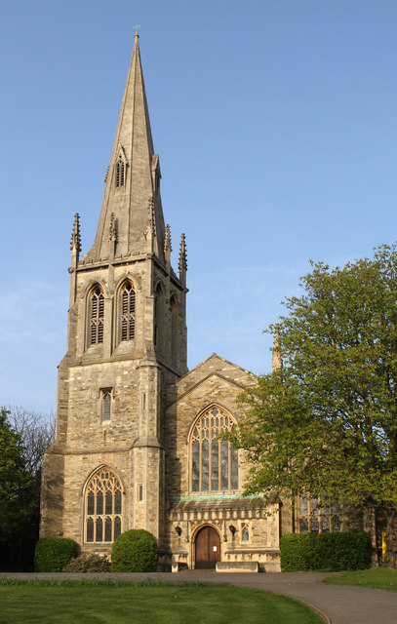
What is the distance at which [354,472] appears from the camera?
24609mm

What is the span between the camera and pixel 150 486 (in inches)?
1294

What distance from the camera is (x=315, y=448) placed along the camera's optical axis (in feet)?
80.2

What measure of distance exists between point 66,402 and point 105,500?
594 cm

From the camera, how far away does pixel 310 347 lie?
25438 millimetres

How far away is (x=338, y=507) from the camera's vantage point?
32.0 m

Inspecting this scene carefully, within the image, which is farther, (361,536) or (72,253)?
(72,253)

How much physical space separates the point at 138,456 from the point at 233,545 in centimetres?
618

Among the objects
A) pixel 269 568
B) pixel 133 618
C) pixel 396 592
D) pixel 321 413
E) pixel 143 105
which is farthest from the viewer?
pixel 143 105

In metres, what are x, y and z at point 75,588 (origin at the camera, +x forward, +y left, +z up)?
(18.28, 3.27, -7.36)

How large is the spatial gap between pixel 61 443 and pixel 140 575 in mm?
12579

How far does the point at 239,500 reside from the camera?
33.5m

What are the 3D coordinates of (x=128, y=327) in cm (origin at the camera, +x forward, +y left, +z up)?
(3881, 397, -85)

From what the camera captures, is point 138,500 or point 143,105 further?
point 143,105

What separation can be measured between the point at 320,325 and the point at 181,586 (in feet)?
37.2

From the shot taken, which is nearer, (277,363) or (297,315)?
(297,315)

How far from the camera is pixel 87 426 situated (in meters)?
36.9

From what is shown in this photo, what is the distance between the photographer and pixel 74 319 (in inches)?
1567

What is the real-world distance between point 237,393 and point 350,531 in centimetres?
875

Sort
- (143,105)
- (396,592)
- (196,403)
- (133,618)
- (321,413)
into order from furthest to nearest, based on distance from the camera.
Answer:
(143,105)
(196,403)
(321,413)
(396,592)
(133,618)

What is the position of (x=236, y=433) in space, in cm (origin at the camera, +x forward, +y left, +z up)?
(2755, -153, -487)

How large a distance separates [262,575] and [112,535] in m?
10.2

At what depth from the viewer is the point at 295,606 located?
15.1 metres
